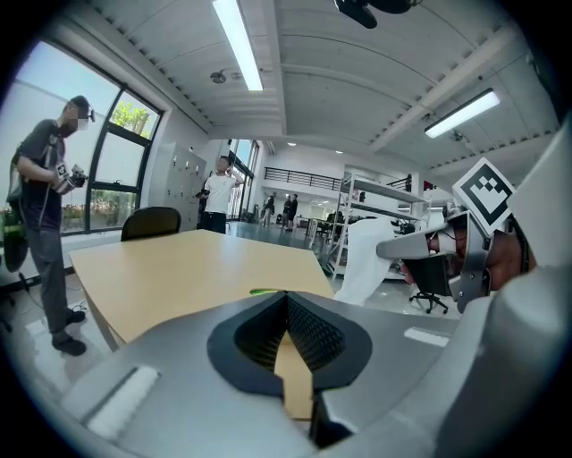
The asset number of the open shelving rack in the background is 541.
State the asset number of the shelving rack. The shelving rack's asset number is 541.
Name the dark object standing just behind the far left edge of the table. A black chair
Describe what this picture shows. A wide-angle view from a robot gripper shows a pale table in a bright, high-ceilinged workspace, with several people standing in the background and robotic equipment on the right.
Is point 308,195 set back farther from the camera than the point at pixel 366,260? Yep.
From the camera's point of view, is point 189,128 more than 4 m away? Nope.
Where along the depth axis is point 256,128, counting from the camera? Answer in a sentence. Point 256,128 has a depth from the camera of 2.44 m.
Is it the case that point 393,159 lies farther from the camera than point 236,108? Yep.
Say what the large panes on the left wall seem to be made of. Glass
